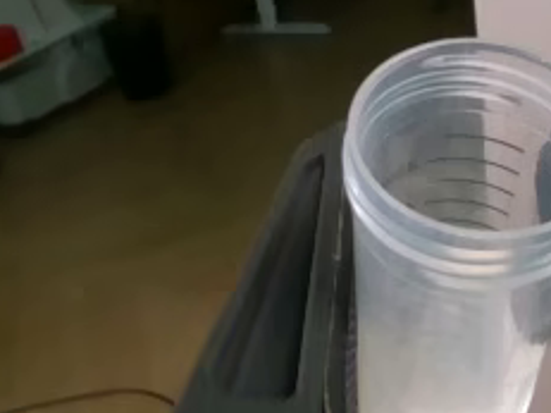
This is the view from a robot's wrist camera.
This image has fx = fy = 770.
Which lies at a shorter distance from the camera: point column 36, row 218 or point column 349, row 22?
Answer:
Point column 36, row 218.
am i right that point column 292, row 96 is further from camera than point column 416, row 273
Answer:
Yes.
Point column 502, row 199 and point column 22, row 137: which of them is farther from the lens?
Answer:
Point column 22, row 137.
